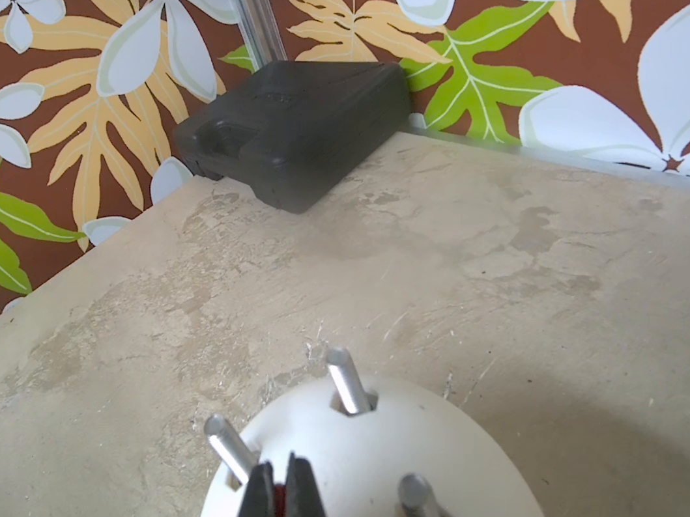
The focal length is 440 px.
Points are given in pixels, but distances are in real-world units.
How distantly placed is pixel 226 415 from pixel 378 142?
30.1cm

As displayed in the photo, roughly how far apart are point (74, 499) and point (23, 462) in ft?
0.23

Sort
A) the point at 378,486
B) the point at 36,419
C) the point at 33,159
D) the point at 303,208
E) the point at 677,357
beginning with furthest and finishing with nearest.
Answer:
the point at 33,159 → the point at 303,208 → the point at 36,419 → the point at 677,357 → the point at 378,486

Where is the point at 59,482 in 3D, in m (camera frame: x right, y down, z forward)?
(-0.197, 0.144, 0.279)

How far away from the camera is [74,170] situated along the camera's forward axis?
500mm

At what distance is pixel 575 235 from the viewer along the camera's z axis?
32.7 cm

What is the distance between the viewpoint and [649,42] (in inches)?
13.18

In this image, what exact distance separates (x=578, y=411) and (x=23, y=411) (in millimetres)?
394

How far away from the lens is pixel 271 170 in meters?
0.39

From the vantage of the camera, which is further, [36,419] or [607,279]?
[36,419]

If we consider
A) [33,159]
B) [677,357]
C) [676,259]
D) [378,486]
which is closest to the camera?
[378,486]

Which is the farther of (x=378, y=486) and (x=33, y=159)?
(x=33, y=159)

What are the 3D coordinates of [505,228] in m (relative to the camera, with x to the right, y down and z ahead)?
(0.114, -0.022, 0.348)

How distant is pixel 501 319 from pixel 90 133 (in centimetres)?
49.6

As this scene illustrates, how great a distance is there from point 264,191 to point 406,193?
136 millimetres

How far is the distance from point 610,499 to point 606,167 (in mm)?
248

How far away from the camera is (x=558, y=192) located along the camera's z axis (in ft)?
1.19

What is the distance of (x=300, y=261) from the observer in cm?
37.8

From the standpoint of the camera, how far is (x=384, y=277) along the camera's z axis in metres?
0.34

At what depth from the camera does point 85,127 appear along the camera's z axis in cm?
49.3

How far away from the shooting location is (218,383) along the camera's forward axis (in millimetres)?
306

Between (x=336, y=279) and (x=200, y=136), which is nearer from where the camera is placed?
(x=336, y=279)

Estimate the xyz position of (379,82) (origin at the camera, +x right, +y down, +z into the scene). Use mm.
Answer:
(31, -166, 447)
